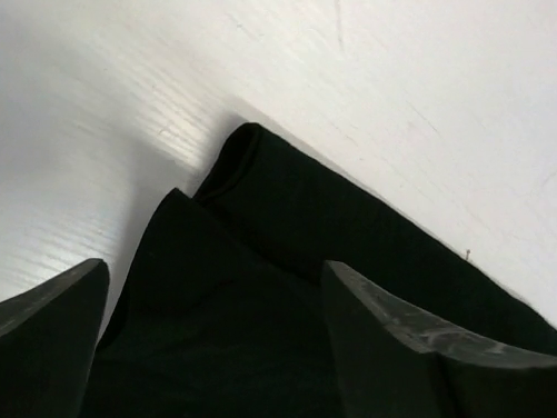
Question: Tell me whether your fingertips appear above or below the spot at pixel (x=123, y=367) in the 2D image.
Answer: above

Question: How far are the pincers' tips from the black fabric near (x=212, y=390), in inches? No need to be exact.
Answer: approx. 5 inches

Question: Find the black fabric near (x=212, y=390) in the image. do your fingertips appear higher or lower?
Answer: higher

